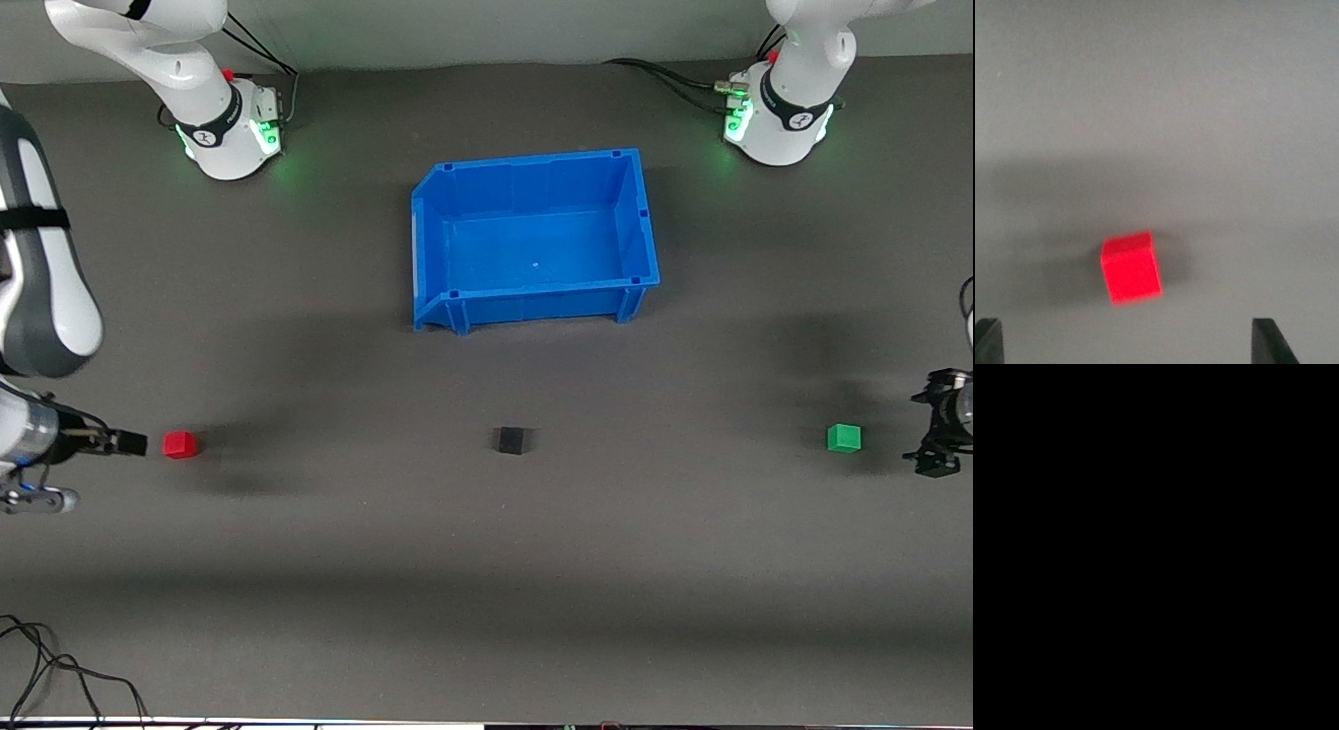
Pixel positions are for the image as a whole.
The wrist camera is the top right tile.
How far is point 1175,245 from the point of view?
0.308m

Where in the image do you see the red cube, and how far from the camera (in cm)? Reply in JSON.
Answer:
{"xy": [1131, 269], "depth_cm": 27.3}

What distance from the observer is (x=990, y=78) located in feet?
0.906

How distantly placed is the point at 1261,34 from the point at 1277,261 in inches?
6.33

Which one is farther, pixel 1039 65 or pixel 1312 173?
pixel 1312 173

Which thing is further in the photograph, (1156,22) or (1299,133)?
(1299,133)

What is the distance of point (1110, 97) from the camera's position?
0.283 metres

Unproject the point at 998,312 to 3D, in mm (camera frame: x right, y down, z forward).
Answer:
(-119, 98, 313)

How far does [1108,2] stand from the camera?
0.885ft

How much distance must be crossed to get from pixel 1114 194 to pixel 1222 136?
3.33 inches

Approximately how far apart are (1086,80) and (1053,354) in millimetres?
207

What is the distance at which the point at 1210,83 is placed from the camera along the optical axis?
0.284 m

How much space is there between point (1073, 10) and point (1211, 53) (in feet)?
0.304

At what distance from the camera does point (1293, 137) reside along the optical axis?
0.967 ft

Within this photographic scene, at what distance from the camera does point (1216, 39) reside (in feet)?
0.912

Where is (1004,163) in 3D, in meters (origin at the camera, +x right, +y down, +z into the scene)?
(-0.105, -0.012, 0.289)

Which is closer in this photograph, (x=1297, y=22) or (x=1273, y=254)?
(x=1297, y=22)

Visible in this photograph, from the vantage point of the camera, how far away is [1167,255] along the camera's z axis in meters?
0.310
